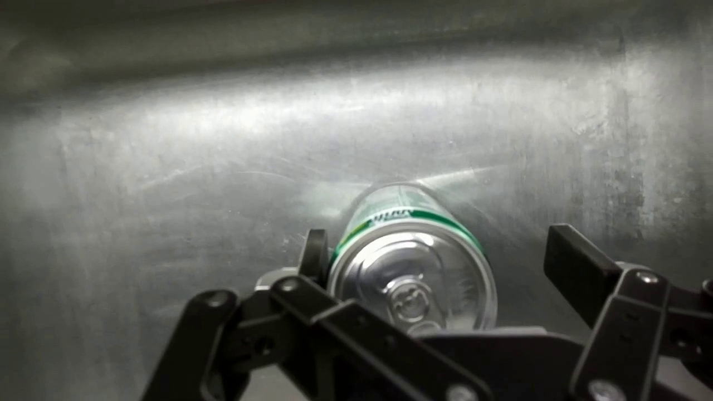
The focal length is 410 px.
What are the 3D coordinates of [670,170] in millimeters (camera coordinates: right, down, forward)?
(156, -15, 205)

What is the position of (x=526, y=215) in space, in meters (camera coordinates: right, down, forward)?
(0.088, 0.008, 0.216)

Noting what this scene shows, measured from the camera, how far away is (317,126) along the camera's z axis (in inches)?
8.59

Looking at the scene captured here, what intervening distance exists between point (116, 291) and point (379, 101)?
18.4 centimetres

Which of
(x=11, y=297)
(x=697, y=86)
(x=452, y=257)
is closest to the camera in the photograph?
(x=452, y=257)

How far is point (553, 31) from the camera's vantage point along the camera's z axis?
206mm

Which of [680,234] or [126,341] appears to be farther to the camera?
[126,341]

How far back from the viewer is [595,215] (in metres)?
0.213

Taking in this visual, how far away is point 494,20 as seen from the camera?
207mm

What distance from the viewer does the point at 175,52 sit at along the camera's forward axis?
0.216 meters

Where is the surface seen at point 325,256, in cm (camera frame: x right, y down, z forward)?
(-1.2, 2.0, 14.7)

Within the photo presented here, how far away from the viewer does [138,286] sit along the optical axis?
23.3 cm

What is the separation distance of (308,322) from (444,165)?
0.462 feet

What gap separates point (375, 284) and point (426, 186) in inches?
3.58

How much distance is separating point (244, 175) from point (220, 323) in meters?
0.135

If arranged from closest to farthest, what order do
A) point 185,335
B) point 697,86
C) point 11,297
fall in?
point 185,335, point 697,86, point 11,297

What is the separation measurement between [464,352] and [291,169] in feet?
0.499

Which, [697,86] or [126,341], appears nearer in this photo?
[697,86]

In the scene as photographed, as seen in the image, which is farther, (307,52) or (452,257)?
(307,52)

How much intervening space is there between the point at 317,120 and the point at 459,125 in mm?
75

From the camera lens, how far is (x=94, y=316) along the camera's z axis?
23.6cm

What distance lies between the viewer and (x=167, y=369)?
0.085m

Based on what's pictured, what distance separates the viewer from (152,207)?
228mm
